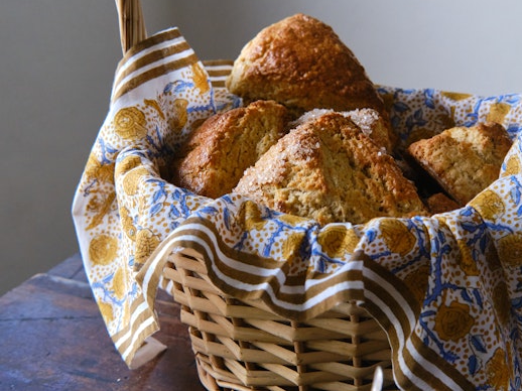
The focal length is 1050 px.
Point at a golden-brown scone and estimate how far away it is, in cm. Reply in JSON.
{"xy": [330, 175], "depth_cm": 52.8}
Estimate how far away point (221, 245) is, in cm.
46.9
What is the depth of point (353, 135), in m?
0.553
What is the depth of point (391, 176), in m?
0.533
